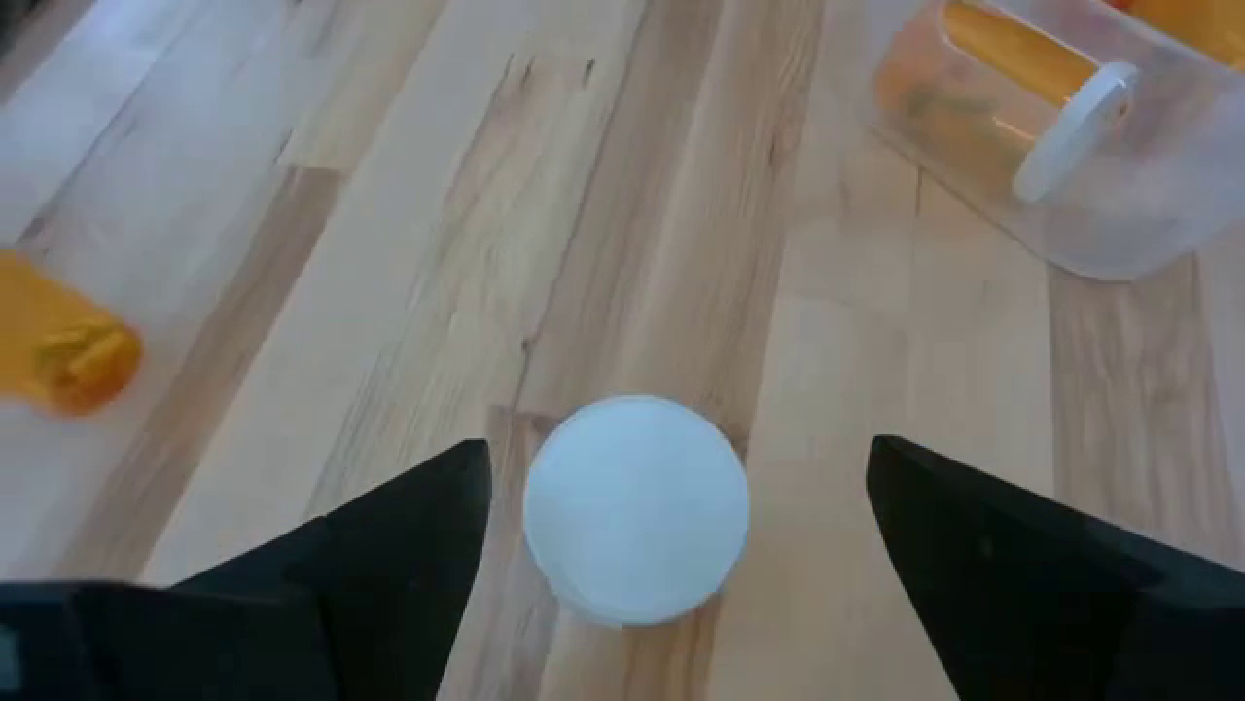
How much is the width of the cap?
=> 45 millimetres
